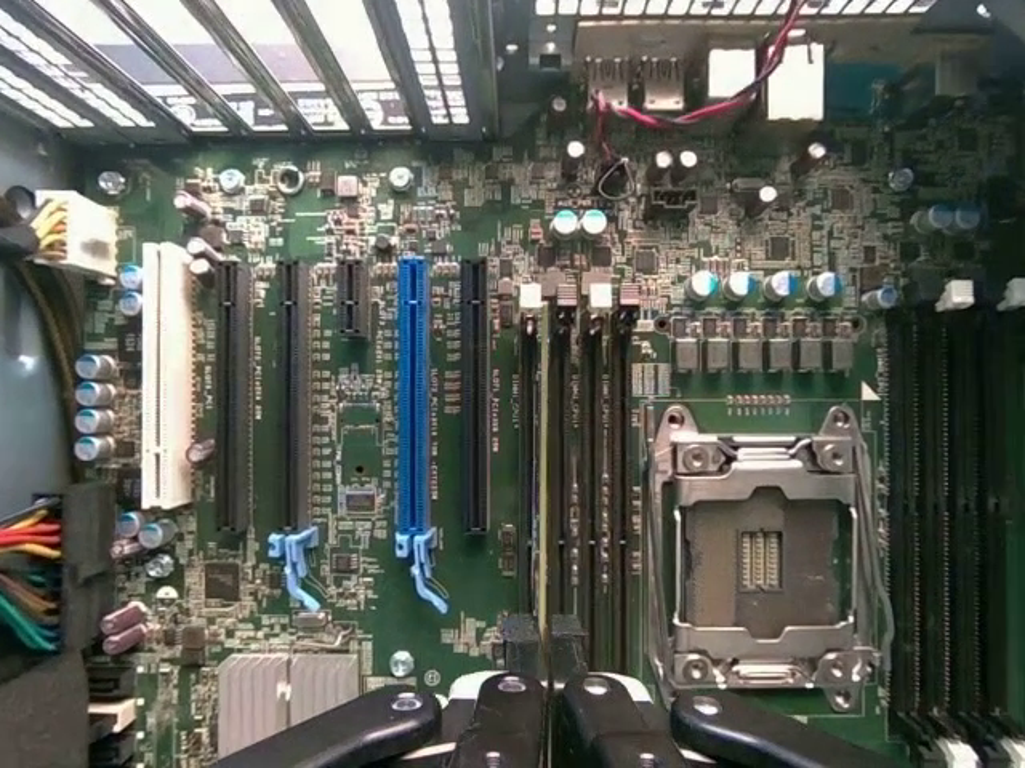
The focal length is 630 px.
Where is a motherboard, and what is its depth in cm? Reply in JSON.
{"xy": [414, 396], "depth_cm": 20.6}
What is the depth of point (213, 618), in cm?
21.3
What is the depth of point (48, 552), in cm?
18.6
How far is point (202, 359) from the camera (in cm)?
21.4
